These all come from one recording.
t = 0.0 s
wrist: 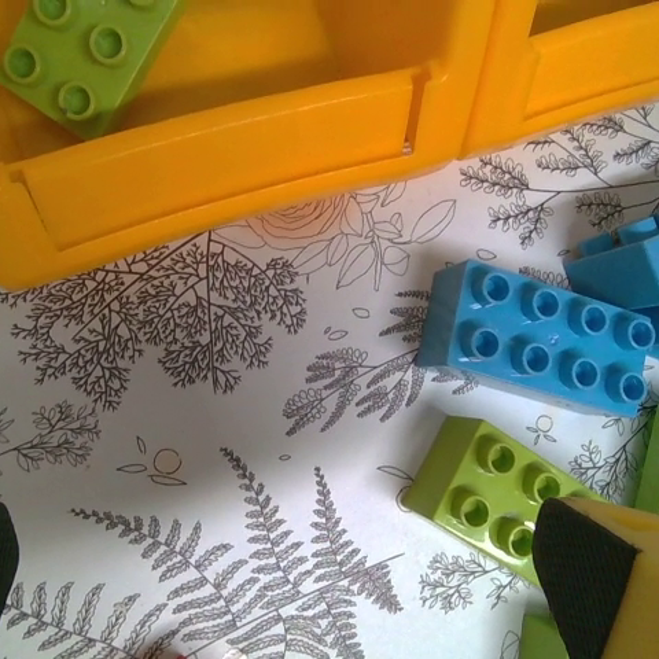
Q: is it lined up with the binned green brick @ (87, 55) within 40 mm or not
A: No.
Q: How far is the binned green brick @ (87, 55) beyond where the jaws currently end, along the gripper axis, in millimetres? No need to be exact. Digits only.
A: 83
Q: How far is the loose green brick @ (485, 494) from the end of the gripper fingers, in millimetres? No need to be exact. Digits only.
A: 79
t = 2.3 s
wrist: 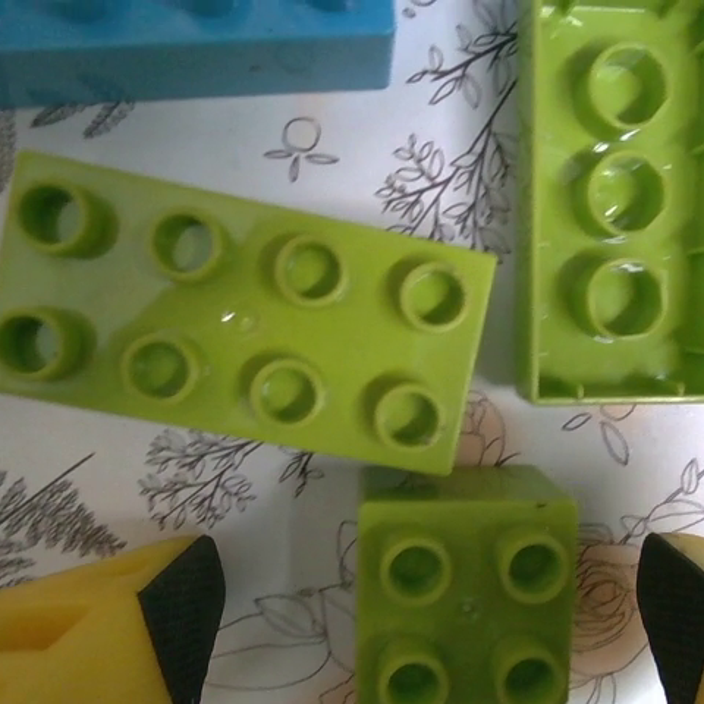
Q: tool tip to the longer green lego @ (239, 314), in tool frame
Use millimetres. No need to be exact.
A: 25 to the left; 44 up; 1 back
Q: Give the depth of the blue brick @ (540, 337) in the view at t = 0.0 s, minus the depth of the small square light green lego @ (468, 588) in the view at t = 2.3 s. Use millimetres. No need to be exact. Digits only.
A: 74
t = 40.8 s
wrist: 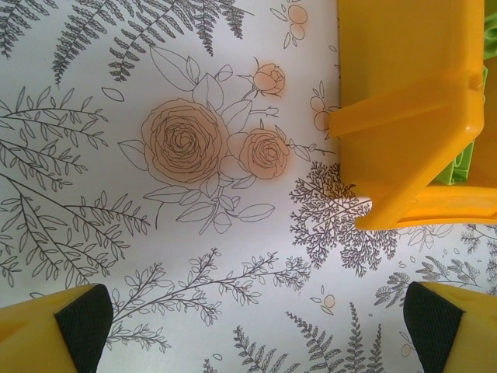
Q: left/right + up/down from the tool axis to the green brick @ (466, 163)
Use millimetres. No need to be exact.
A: 120 to the right; 10 up
